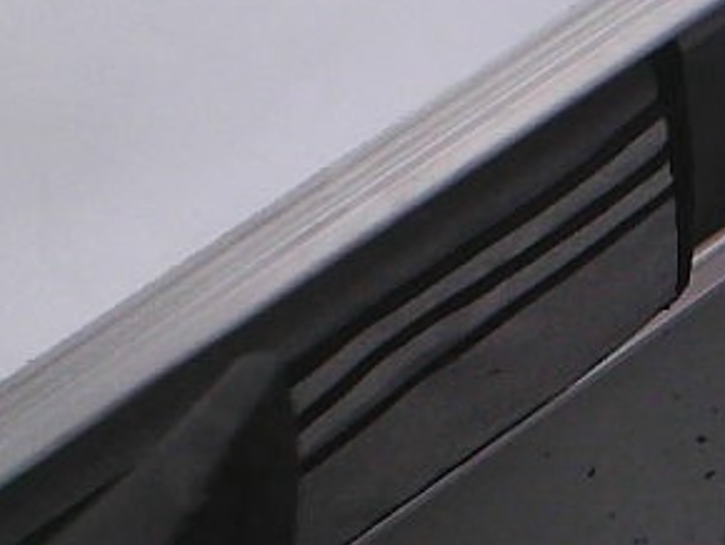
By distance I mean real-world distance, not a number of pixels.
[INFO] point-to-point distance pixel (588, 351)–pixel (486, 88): 36 centimetres
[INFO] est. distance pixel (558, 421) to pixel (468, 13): 85 centimetres
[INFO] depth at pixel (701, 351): 108 centimetres
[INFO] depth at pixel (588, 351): 62 centimetres
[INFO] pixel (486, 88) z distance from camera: 28 centimetres
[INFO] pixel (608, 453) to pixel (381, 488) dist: 52 centimetres
